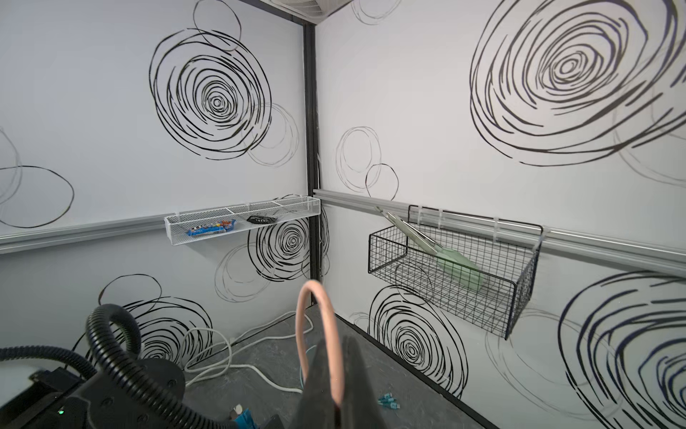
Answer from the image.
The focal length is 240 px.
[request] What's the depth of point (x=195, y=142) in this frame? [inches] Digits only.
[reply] 25.9
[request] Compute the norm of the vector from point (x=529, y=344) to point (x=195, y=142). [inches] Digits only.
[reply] 35.7
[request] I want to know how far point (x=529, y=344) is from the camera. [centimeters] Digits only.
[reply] 48.8
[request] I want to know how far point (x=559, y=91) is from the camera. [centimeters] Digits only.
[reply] 39.6
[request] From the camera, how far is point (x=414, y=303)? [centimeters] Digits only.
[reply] 68.9
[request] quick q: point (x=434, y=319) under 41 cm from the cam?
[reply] Nope.
